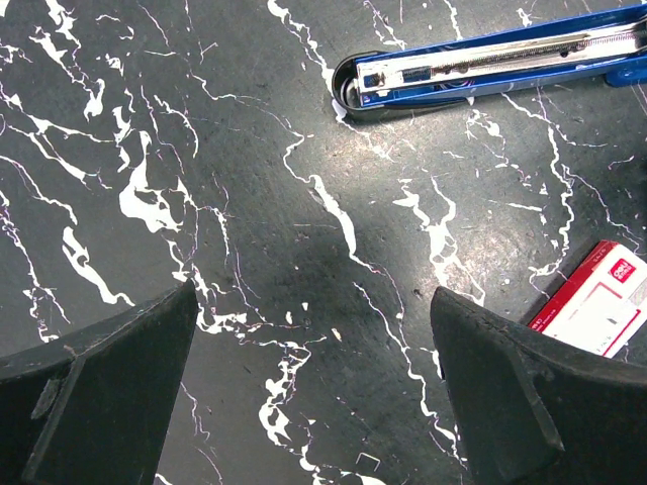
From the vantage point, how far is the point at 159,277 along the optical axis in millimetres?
231

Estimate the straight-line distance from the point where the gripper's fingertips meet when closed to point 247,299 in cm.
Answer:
8.9

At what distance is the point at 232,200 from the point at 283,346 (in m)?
0.09

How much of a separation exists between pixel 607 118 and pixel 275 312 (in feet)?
0.67

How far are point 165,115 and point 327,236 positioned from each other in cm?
11.3

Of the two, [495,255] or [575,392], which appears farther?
[495,255]

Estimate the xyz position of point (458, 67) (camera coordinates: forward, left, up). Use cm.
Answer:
(18.2, -6.6, 8.2)

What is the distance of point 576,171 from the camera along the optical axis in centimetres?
20.6

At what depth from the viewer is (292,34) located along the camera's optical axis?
209mm

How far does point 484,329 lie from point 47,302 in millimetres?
249

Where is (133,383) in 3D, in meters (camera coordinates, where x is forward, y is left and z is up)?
(0.099, 0.046, -0.035)

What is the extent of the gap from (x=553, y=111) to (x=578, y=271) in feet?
0.28

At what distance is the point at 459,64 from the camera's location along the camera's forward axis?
0.18 metres

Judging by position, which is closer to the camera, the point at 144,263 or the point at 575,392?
the point at 575,392

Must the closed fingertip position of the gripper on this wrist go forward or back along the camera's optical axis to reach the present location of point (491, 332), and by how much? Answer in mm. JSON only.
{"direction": "back", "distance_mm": 52}

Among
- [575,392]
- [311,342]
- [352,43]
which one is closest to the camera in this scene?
[575,392]

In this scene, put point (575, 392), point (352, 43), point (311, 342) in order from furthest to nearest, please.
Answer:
point (311, 342), point (352, 43), point (575, 392)

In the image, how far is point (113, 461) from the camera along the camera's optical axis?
0.295 ft

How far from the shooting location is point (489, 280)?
0.22 m

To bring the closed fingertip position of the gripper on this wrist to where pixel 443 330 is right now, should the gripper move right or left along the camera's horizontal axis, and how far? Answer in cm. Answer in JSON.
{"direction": "right", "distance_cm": 4.5}

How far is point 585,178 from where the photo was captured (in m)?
0.21

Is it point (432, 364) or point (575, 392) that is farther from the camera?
point (432, 364)

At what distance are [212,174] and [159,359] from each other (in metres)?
0.13

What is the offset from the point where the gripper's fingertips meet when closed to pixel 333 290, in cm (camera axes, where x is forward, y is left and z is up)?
(7.5, -1.1, -0.7)

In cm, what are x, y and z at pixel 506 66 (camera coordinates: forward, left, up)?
(18.2, -8.8, 8.3)

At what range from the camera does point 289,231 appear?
0.729 feet

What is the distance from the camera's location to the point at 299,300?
22.6 centimetres
